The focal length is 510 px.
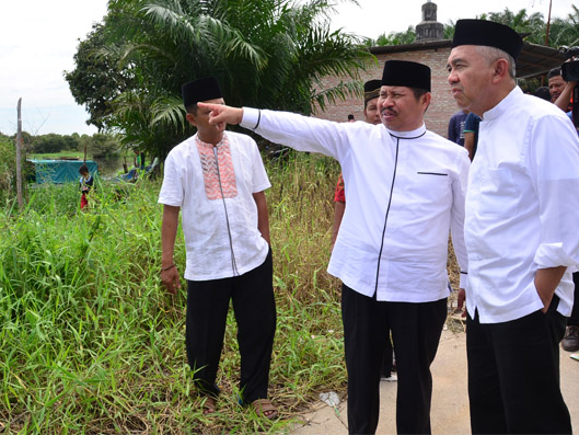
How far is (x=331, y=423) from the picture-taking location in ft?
9.26

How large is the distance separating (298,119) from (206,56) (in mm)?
6241

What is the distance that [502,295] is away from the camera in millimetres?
1762

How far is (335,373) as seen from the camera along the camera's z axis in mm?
3305

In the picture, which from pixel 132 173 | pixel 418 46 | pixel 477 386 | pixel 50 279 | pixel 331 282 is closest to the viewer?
pixel 477 386

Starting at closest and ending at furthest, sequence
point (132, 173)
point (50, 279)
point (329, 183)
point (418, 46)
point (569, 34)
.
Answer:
point (50, 279) < point (329, 183) < point (132, 173) < point (418, 46) < point (569, 34)

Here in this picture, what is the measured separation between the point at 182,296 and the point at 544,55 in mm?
14695

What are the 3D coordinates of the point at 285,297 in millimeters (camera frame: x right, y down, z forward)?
(-36, 651, 4160)

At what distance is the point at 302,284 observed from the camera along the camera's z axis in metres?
4.34

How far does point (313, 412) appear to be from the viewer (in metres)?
2.95

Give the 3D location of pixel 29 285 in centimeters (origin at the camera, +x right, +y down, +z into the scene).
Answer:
(-180, 47, 350)

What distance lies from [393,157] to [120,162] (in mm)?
28408

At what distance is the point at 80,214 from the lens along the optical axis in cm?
454

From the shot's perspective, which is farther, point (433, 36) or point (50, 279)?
point (433, 36)

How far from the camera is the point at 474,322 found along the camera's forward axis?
1972 mm

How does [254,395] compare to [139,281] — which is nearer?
[254,395]

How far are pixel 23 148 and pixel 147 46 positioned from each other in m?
4.44

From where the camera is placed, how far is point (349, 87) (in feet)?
32.2

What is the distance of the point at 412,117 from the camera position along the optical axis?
2.24 m

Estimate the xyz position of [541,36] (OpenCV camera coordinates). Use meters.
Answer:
(13.89, -9.97, 28.32)

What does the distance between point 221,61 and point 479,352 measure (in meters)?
6.88

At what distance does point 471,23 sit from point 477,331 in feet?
3.74

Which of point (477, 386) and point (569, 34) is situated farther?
point (569, 34)
